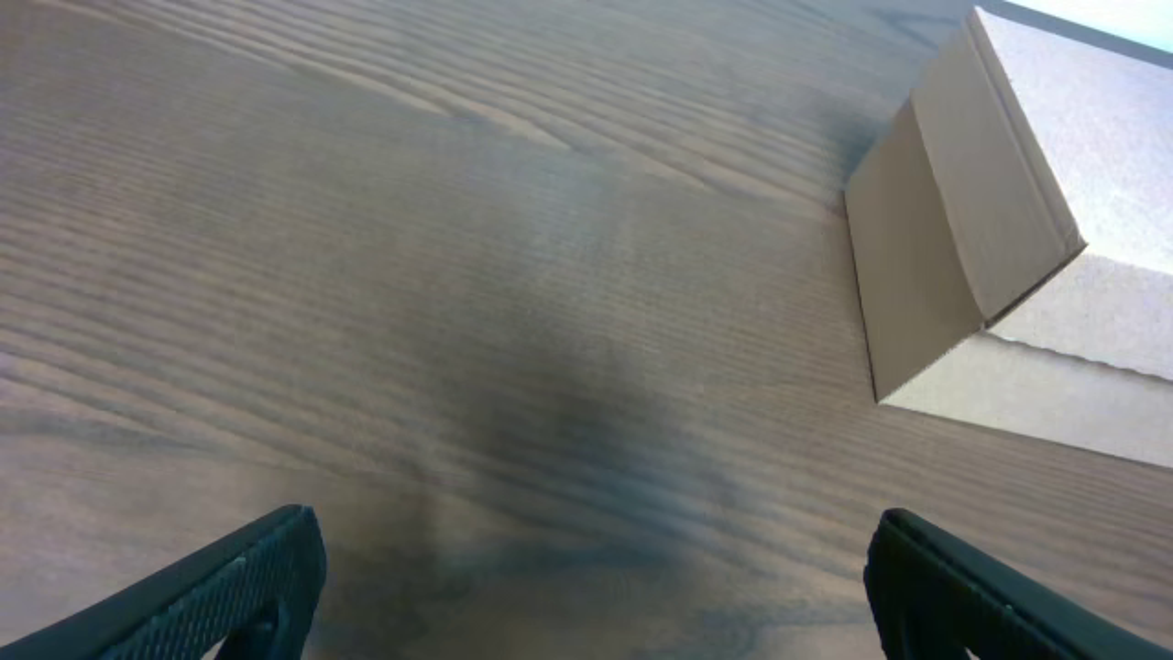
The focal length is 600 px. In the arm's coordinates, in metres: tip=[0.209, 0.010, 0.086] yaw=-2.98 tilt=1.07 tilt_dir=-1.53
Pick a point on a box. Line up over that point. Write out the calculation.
Box: at (1012, 184)
Spot straight below the gripper: (518, 628)
Gap right in the image: about 0.142 m
Gap up in the image: about 0.123 m
Image right, in the arm's axes = (cos(yaw), sin(yaw)) = (cos(-2.98), sin(-2.98)) = (-0.987, -0.161)
Image up, in the arm's axes = (-sin(yaw), cos(yaw)) = (0.161, -0.987)
Move = gap right * image right + gap up * image up = 0.142 * (-0.987, -0.161) + 0.123 * (0.161, -0.987) = (-0.120, -0.144) m
New position = tip + move = (0.209, 0.010) + (-0.120, -0.144) = (0.089, -0.134) m
Length of the move = sqrt((-0.120)^2 + (-0.144)^2) = 0.187 m
Lined up already (within 0.02 m)? 0.187 >= 0.02, so no
